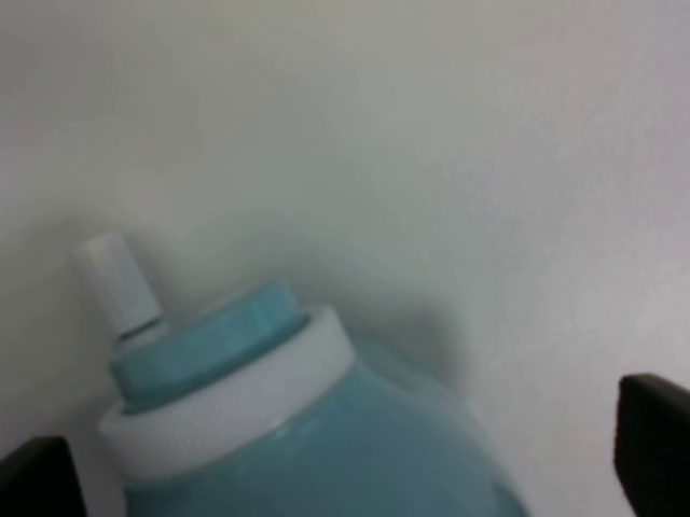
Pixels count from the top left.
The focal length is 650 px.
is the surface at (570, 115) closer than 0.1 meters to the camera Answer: No.
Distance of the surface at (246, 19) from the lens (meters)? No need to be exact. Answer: 0.15 meters.
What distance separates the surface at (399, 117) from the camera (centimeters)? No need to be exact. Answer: 15 centimeters.
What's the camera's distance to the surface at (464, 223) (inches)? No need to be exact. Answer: 6 inches.
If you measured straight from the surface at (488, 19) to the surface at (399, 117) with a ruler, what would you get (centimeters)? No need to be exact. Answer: 3 centimeters.
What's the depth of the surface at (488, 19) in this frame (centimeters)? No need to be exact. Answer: 15 centimeters.
